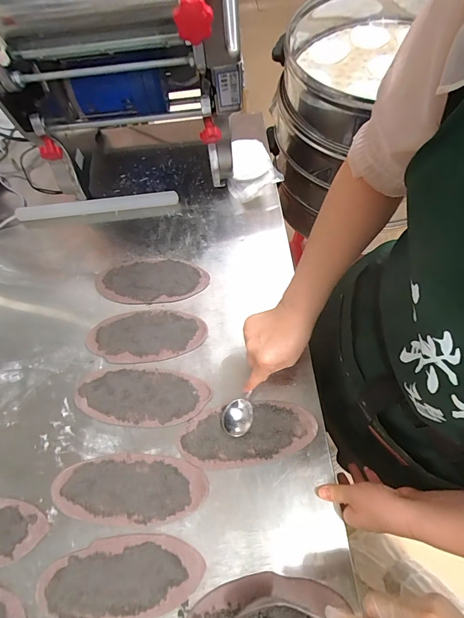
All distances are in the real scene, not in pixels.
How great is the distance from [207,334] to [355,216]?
28.8 cm

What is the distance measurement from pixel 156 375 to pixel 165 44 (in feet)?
1.585

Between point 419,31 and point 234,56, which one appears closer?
point 419,31

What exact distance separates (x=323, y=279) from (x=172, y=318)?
0.267m

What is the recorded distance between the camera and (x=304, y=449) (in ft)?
1.520

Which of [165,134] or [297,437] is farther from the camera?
[165,134]

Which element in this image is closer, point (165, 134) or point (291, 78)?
point (291, 78)

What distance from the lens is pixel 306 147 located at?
82.1 centimetres

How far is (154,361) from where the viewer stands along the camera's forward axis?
530mm

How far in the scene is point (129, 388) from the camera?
20.09 inches

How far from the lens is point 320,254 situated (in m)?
0.402

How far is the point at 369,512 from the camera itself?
15.07 inches

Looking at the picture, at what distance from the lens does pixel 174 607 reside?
39.4 centimetres

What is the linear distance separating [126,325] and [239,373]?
0.672 ft

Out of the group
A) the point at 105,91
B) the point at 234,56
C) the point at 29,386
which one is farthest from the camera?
the point at 105,91

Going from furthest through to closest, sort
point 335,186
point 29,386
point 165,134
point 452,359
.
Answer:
1. point 165,134
2. point 29,386
3. point 335,186
4. point 452,359

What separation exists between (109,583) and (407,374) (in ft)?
1.399

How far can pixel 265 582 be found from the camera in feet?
1.314

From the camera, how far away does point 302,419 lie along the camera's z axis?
480mm

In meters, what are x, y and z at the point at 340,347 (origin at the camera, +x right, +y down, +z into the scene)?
(0.160, 0.057, 0.492)

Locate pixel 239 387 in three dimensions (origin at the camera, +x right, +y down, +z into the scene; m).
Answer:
(0.011, 0.121, 0.510)

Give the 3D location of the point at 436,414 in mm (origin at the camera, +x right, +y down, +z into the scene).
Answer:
(167, 86, 272)

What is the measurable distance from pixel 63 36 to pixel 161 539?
66.5cm
